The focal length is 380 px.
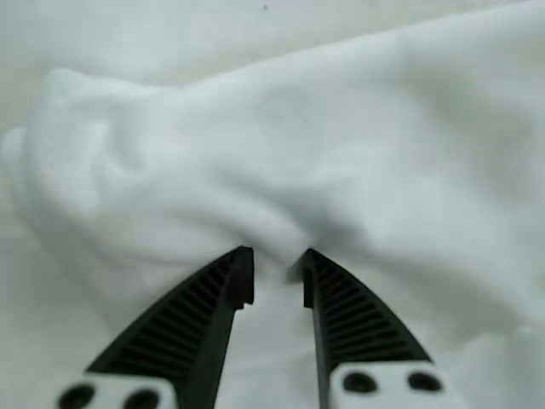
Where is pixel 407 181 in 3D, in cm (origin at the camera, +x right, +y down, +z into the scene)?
(4.5, -0.8, 12.9)

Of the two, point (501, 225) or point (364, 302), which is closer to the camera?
point (364, 302)

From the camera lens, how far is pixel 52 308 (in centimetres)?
13.5

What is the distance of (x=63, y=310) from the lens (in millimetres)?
135

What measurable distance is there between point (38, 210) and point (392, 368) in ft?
0.37

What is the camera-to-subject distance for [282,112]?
0.12 metres

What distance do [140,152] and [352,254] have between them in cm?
7.7

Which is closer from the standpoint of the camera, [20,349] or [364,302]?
[364,302]

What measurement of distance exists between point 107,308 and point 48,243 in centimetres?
3.0

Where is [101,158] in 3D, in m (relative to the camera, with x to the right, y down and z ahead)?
(-0.053, -0.015, 0.120)

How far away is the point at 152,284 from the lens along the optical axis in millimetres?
131

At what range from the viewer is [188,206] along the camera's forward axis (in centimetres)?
12.3

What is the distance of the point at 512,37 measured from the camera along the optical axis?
0.11 m

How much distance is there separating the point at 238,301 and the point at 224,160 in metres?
0.04

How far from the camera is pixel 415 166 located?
0.13m

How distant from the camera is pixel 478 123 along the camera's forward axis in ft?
0.40

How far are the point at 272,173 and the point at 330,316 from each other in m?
0.05

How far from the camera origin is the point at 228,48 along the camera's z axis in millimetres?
117

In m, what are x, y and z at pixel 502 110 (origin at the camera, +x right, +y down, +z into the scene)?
(0.072, -0.029, 0.120)

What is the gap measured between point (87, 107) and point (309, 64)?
69 mm
